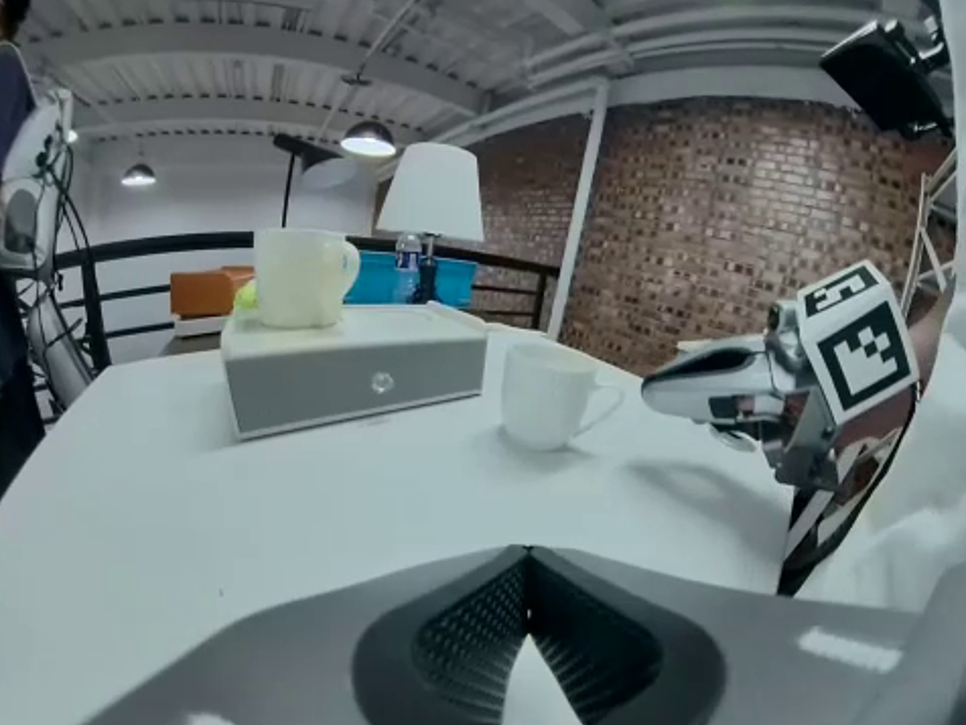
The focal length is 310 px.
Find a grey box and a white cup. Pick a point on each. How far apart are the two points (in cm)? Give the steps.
Grey box: pixel (384, 360), depth ≈ 25.2 cm
White cup: pixel (550, 382), depth ≈ 22.6 cm
Difference in the image plane ≈ 14.3 cm
Depth difference = 25.2 − 22.6 = 2.6 cm
Total distance = √(difference in the image plane² + depth difference²) = √(14.3² + 2.6²) = 14.5 cm
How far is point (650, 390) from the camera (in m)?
0.24
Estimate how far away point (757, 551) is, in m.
0.18
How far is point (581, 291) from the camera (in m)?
2.38
